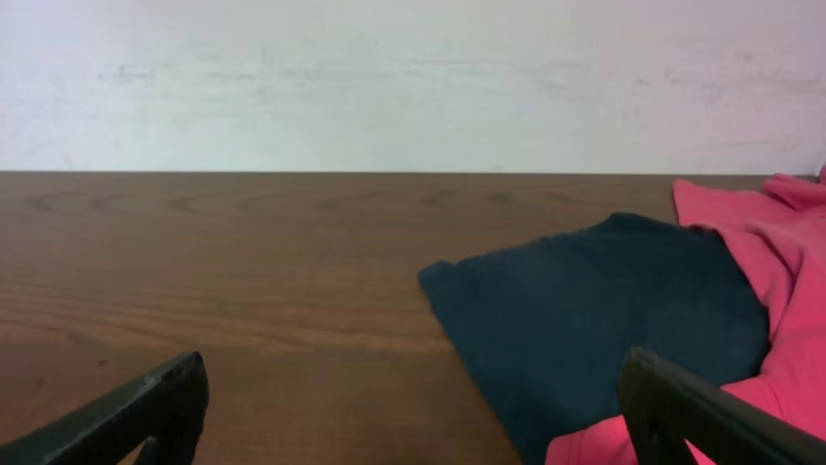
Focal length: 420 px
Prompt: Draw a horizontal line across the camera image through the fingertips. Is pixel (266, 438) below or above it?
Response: below

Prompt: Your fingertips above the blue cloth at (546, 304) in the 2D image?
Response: no

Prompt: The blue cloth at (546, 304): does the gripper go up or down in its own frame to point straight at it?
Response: down

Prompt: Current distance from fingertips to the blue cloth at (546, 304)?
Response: 287 mm

